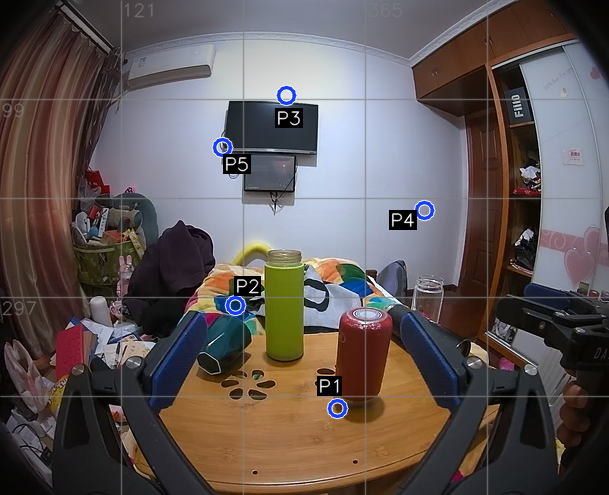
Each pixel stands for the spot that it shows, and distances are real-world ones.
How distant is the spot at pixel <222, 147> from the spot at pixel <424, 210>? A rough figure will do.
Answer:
~76 inches
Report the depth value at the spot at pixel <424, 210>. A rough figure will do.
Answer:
~82 inches
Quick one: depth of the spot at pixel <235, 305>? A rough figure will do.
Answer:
~32 inches
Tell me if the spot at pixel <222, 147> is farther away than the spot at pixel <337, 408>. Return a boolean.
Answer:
true
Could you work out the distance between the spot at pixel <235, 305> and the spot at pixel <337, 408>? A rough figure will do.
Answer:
~25 inches
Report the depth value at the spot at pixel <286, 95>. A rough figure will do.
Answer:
~66 inches
